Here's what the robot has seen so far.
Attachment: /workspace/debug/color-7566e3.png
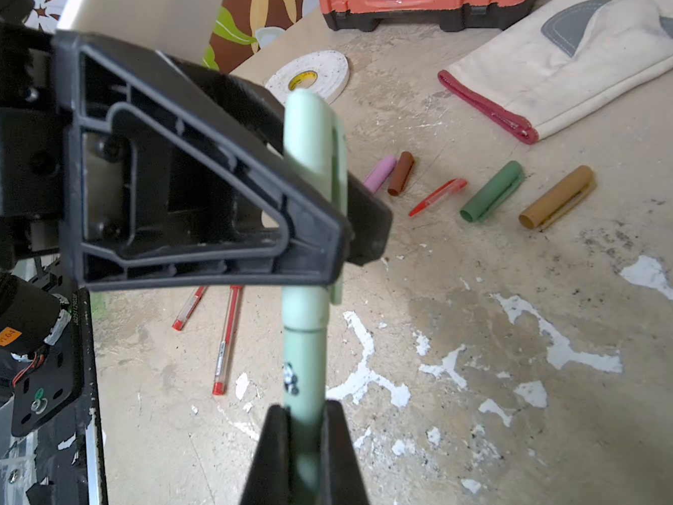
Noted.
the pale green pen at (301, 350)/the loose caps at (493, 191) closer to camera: The pale green pen
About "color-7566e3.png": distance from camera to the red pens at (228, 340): 27.6 centimetres
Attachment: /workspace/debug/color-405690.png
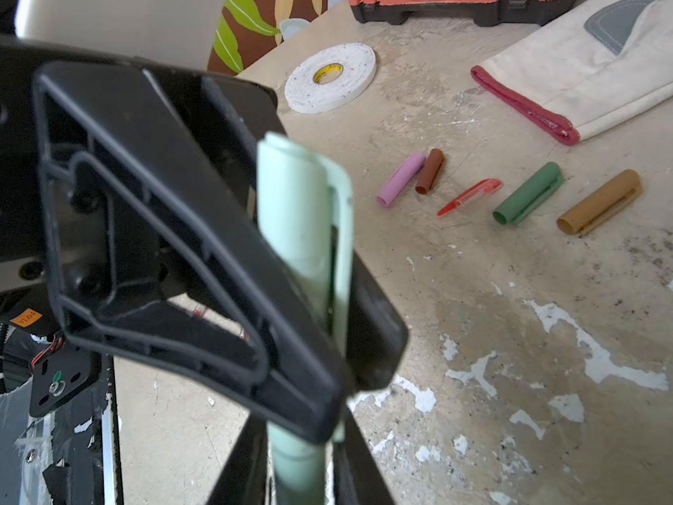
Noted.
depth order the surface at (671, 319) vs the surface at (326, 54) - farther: The surface at (326, 54)
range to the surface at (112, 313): 7.7 centimetres
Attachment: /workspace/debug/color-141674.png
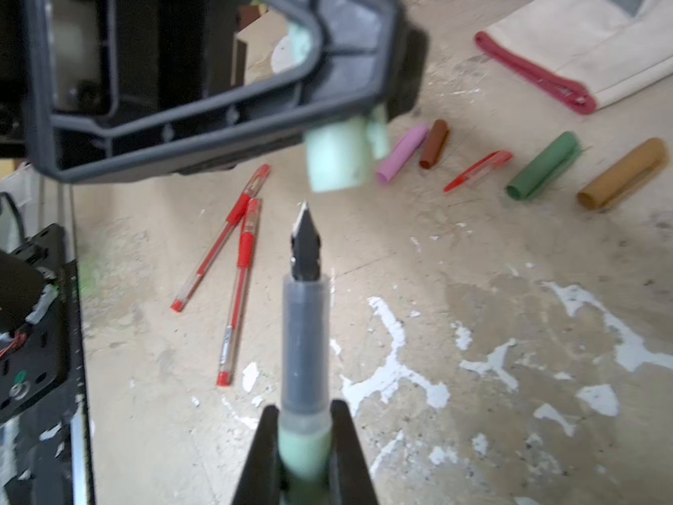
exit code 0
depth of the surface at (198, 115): 6.5 centimetres
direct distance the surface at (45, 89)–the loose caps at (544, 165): 26.5 centimetres
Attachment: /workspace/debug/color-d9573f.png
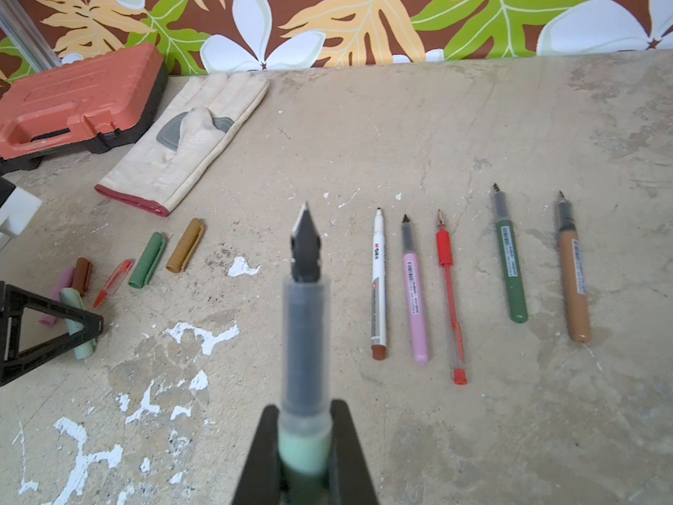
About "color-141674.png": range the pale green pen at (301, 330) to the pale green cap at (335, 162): 3.2 centimetres
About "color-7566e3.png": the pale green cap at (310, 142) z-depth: 8.4 centimetres
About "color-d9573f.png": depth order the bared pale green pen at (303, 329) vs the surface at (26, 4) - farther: The surface at (26, 4)
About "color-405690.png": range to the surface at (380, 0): 43.1 centimetres
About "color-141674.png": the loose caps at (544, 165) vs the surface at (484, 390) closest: The surface at (484, 390)
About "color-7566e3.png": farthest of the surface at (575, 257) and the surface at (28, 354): The surface at (28, 354)
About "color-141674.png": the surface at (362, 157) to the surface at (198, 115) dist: 3.4 centimetres
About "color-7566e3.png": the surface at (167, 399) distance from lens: 27.1 centimetres
